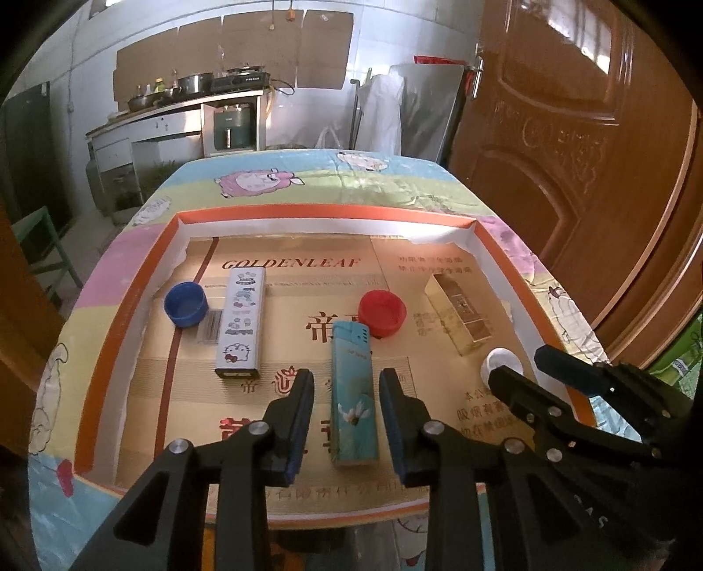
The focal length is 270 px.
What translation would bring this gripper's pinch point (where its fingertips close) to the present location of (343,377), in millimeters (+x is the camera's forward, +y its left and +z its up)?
(7, 3, -2)

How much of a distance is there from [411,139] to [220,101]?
3.689ft

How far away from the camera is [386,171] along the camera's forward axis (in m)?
0.41

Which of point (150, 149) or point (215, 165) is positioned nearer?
point (215, 165)

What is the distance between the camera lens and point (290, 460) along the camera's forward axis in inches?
2.71

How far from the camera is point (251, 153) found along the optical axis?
43.6 centimetres

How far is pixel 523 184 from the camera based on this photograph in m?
0.56

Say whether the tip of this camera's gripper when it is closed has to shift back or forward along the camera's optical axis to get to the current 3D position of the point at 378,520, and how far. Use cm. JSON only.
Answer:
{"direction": "back", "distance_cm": 5.4}

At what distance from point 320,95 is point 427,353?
1.99 m

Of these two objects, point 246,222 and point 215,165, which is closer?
point 246,222

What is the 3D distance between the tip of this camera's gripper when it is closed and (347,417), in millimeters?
20

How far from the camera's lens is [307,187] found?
32.6cm

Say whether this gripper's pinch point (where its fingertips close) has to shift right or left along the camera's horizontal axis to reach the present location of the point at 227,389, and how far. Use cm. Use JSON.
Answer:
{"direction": "left", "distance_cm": 6.8}

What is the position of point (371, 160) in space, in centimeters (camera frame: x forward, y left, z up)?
(44.6, -4.3, 27.3)

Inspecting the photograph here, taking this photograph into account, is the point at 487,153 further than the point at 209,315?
Yes

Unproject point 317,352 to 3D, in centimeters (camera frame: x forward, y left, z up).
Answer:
(15.8, 1.9, -2.7)

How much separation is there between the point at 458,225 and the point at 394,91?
3.866 ft

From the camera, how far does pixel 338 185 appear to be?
1.099 feet

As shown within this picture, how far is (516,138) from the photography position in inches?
21.37

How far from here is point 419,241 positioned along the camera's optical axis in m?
0.25

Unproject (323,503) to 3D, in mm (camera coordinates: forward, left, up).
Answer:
(103, 12, -93)

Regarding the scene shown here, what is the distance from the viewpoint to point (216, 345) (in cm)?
15.2

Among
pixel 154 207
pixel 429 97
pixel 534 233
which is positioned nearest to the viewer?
pixel 154 207

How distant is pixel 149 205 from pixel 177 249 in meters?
0.17

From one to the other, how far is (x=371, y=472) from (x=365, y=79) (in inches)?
83.91

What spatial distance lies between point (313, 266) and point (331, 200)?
0.13 meters

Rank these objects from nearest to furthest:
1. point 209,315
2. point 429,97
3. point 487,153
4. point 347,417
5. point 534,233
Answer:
point 347,417 → point 209,315 → point 534,233 → point 487,153 → point 429,97
